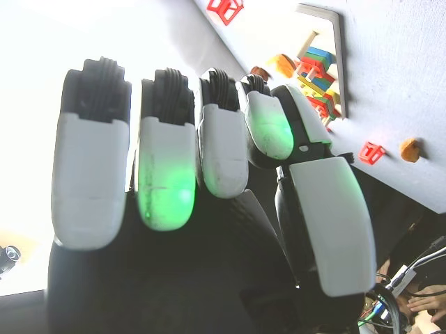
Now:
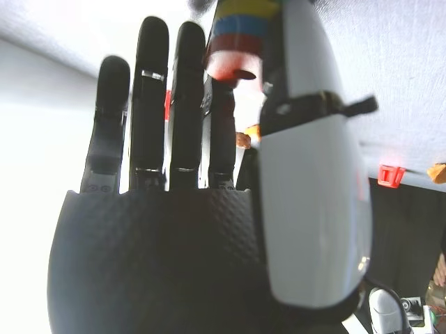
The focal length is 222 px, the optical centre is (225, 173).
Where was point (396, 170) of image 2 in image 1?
[377, 148]
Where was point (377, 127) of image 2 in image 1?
[372, 71]
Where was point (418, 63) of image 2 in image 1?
out of view
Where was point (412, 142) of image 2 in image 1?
[394, 99]
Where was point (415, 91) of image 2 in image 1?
[403, 19]
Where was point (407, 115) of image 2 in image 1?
[395, 55]
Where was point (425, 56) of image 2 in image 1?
out of view
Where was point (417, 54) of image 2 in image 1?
out of view
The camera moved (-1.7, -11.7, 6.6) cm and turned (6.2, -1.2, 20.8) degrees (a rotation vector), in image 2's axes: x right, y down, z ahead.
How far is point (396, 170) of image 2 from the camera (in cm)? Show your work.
Match in image 1: (377, 148)
Lens distortion: too large to triangulate
Depth by eye ≈ 41.7 cm
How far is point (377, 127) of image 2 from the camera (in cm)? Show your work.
Match in image 1: (372, 71)
Lens distortion: too large to triangulate
Depth by eye ≈ 22.9 cm
